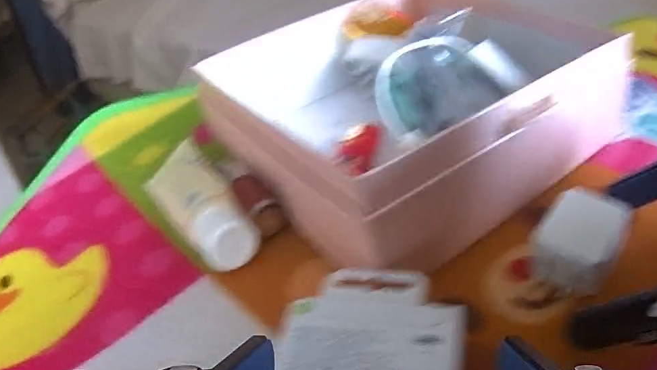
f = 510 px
Q1. Answer farther or closer: relative to the camera, which way must the pink box at (278, 98) move to reach the white cap at (229, 241)?
A1. closer

Q2. Is the white cap at (229, 241) narrow enough to fit between gripper fingers that open to 5 centimeters? Write 1 for yes and 0 for no.
A2. 1

Q3. Which way, up or down in the image, would the white cap at (229, 241) have to slide to end up at the pink box at (278, 98)?
A3. up

Q4. To sit in the horizontal centre of the image, should the white cap at (229, 241) move right or left?
A4. right

